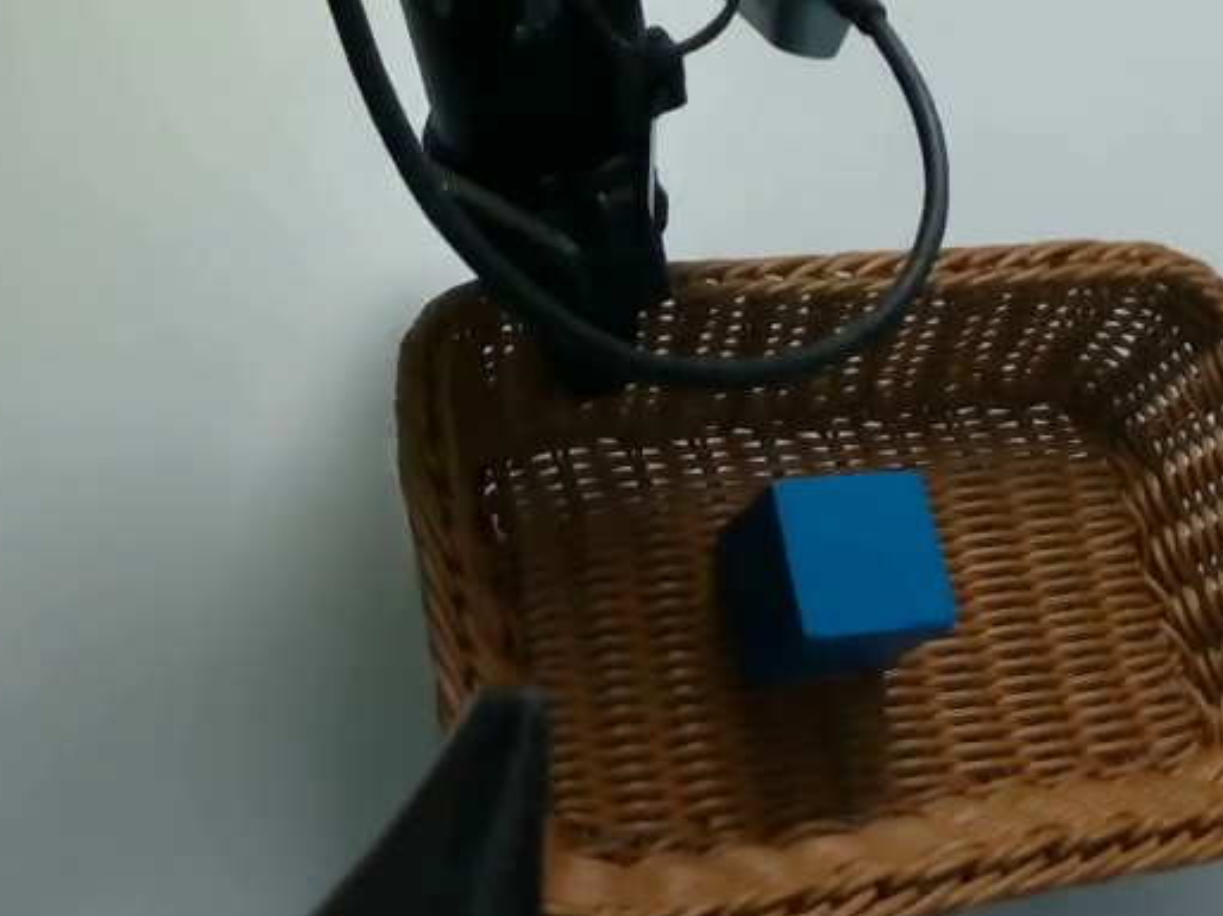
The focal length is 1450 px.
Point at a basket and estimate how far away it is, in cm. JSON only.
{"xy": [1148, 688], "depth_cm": 51.1}
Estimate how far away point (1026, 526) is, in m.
0.526
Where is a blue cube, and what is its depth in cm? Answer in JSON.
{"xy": [831, 565], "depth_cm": 44.0}
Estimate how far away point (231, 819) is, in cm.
43.4
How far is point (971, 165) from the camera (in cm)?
59.9
